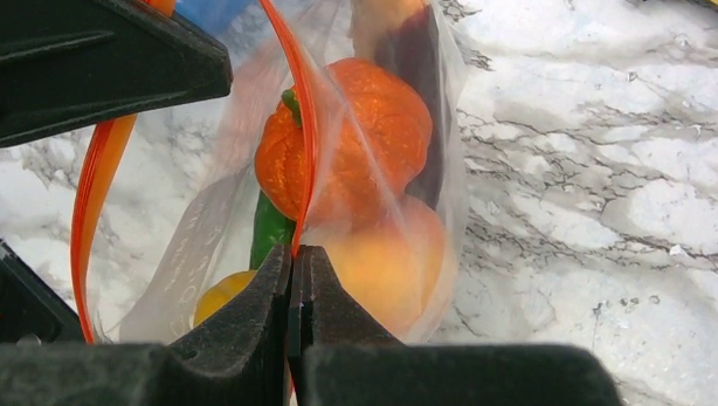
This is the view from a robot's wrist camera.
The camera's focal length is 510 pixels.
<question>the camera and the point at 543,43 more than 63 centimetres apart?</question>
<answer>No.</answer>
